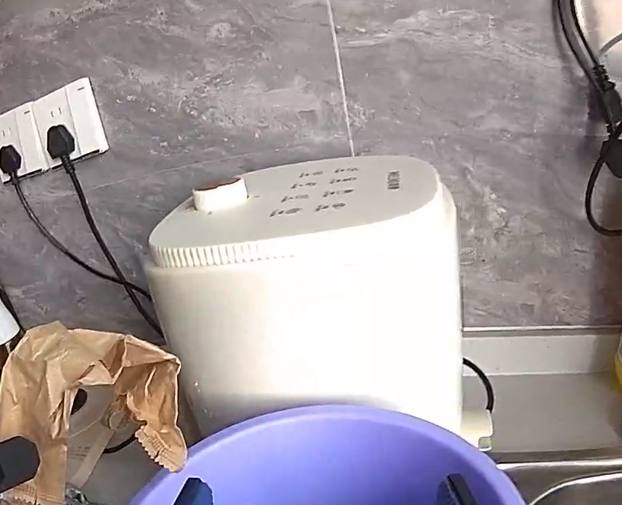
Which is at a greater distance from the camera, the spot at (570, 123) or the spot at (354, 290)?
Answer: The spot at (570, 123)
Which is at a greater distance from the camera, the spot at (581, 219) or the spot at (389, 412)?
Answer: The spot at (581, 219)
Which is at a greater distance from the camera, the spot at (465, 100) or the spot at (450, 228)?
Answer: The spot at (465, 100)
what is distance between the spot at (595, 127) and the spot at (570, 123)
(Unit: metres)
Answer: 0.025 meters
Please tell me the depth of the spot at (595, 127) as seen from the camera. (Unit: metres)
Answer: 0.386 meters
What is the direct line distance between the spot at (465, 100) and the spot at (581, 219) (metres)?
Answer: 0.159 meters
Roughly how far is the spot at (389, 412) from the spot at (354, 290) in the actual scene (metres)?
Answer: 0.065 meters
